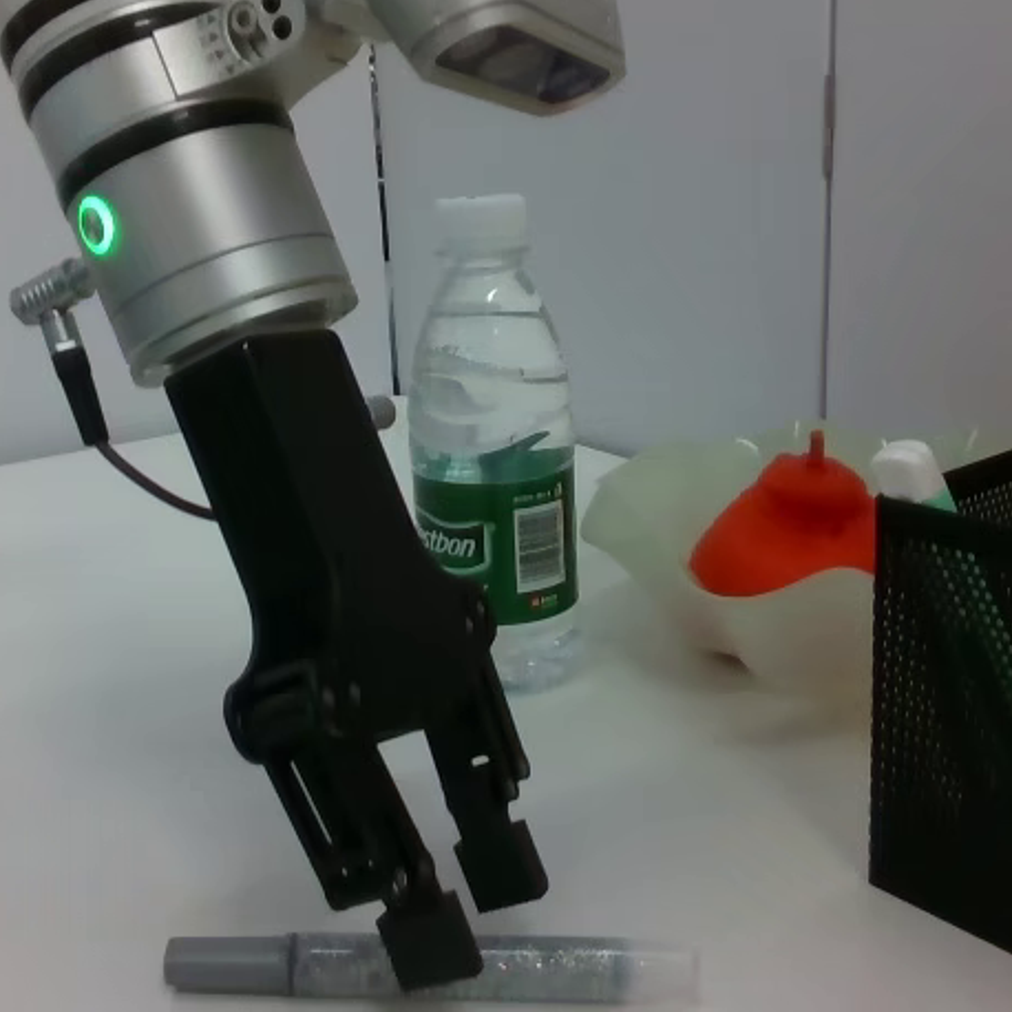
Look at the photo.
[INFO] the bottle width estimate: 5.9 cm.
[INFO] the bottle distance from viewpoint: 46.0 cm.
[INFO] the bottle real-world length: 17.5 cm.
[INFO] distance camera to the orange: 48.9 cm.
